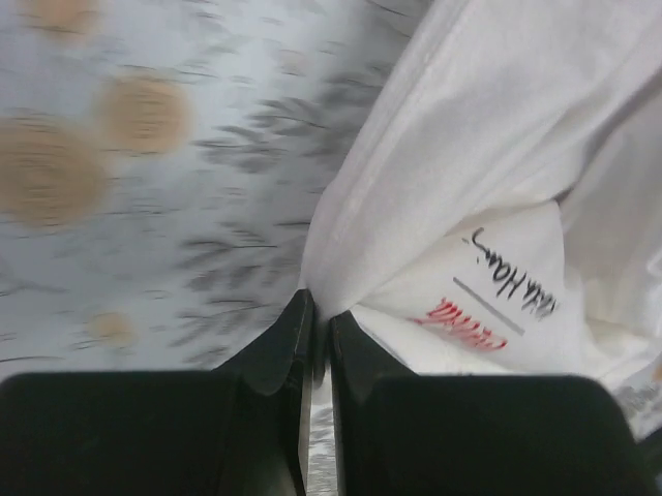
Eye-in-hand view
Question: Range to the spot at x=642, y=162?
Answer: I'd estimate 18.9 cm.

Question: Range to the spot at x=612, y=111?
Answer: I'd estimate 18.2 cm.

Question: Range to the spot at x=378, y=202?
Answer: I'd estimate 13.6 cm.

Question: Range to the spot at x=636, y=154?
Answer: I'd estimate 18.9 cm.

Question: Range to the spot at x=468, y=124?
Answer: I'd estimate 14.0 cm.

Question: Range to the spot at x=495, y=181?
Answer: I'd estimate 16.1 cm.

